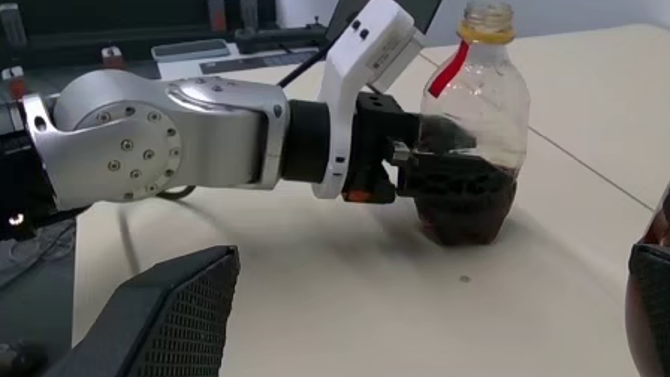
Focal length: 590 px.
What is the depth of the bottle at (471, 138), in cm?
37.3
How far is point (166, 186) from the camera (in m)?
0.333
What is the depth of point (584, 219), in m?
0.432
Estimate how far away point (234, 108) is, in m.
0.329
